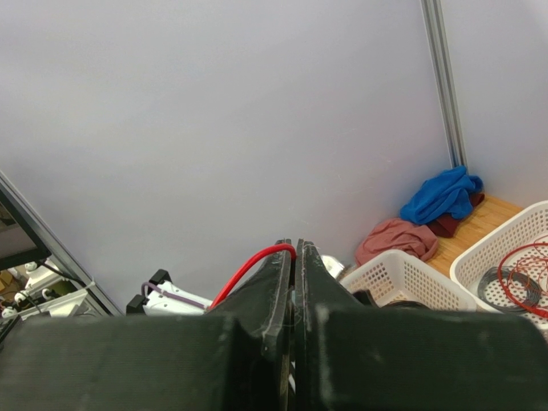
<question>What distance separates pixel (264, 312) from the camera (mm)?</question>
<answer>75 millimeters.</answer>
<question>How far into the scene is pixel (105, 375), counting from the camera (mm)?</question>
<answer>Depth: 32 millimeters.</answer>
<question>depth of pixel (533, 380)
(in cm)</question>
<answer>Roughly 2.9 centimeters from the viewpoint.</answer>
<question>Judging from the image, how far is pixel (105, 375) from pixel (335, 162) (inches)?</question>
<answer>About 37.3 inches.</answer>
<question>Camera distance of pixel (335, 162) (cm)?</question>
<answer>About 95.4 centimeters.</answer>
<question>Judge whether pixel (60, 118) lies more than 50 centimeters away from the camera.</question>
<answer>Yes.</answer>
